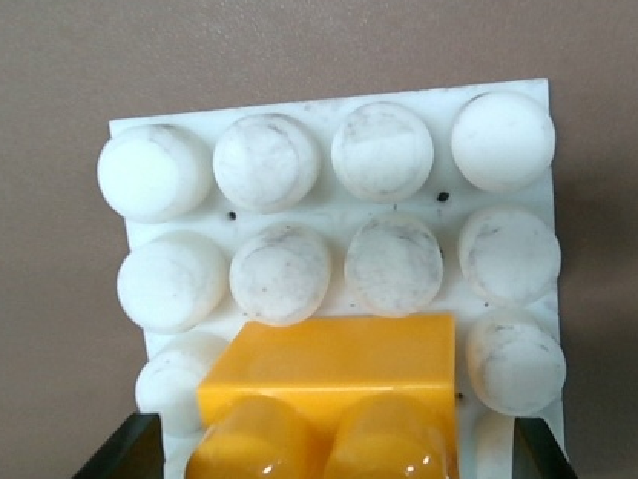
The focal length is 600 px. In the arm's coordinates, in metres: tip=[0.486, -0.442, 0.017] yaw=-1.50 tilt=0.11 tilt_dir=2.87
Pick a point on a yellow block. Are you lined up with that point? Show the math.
Yellow block: pixel (330, 406)
Spot straight below the gripper: (340, 429)
Error right in the image: about 0.000 m
Error up in the image: about 0.018 m
Image right, in the arm's axes = (cos(yaw), sin(yaw)) = (cos(-1.50), sin(-1.50)) = (0.071, -0.997)
Image up, in the arm's axes = (-sin(yaw), cos(yaw)) = (0.997, 0.071)
Move = error right * image right + error up * image up = 0.000 * (0.071, -0.997) + 0.018 * (0.997, 0.071) = (0.018, 0.001) m
Target = tip + move = (0.486, -0.442) + (0.018, 0.001) = (0.504, -0.441) m
Length of the move = sqrt(0.018^2 + 0.001^2) = 0.018 m
Lined up (within 0.02 m)? 0.018 < 0.02, so yes
